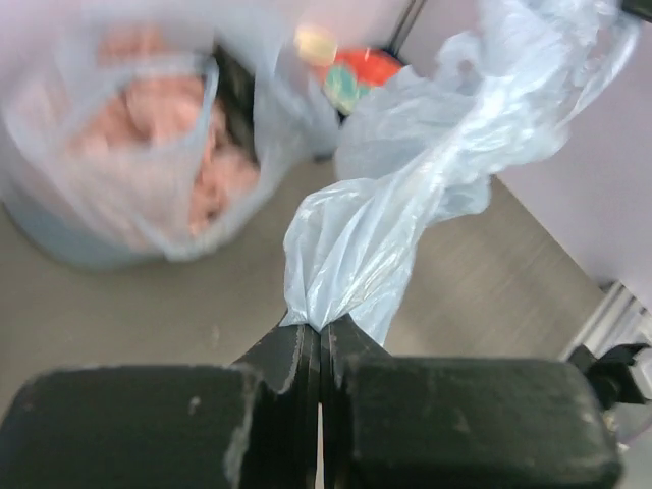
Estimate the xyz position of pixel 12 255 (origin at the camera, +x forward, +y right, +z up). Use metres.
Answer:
(0.505, -0.401, -0.011)

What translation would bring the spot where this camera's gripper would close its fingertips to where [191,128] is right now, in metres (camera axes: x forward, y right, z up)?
(0.187, -0.111, 0.118)

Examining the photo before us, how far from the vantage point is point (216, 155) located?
461mm

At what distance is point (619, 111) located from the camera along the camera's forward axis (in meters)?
0.682

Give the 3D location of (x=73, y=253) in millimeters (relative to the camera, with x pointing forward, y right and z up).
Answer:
(513, -328, -8)

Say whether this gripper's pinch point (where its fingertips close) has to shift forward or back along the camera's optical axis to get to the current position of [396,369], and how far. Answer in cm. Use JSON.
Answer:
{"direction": "back", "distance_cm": 11.5}

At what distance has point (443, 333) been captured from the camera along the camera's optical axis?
2.146 ft

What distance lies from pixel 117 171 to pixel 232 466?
34.6 cm

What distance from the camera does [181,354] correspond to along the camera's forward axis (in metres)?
0.518

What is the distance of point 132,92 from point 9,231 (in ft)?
1.070

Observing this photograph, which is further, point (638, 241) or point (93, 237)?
point (638, 241)

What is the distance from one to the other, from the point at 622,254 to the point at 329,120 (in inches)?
27.23

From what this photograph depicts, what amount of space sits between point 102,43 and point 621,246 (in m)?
0.937

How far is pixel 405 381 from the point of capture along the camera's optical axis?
0.034 metres

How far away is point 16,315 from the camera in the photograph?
0.479 metres

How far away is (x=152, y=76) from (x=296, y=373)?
1.142 feet

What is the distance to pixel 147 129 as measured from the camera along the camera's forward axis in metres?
0.335

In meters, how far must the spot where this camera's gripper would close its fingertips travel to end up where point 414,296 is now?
0.541

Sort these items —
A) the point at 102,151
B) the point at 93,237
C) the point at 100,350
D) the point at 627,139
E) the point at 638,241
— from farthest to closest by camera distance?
the point at 638,241, the point at 627,139, the point at 100,350, the point at 93,237, the point at 102,151

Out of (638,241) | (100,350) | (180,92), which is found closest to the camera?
(180,92)

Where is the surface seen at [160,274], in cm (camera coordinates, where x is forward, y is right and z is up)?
(55.3, -23.1, -3.9)

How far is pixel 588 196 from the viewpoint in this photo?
30.85 inches

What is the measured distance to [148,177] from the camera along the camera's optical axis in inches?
13.21

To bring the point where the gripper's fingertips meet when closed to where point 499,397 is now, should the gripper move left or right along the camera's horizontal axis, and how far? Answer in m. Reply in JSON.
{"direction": "right", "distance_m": 0.018}

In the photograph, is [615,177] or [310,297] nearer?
[310,297]

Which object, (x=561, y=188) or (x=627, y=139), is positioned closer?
(x=627, y=139)
